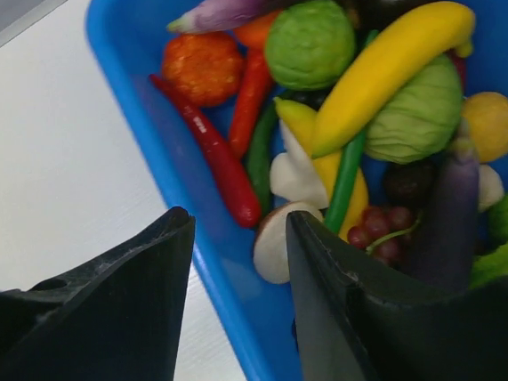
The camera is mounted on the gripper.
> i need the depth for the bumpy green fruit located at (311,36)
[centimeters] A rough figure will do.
About 28 cm.
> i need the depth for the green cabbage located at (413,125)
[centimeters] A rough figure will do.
About 28 cm.
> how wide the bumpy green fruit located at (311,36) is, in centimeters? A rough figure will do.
Maybe 7 cm.
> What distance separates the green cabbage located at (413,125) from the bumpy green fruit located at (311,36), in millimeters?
About 100 mm, straight-line.
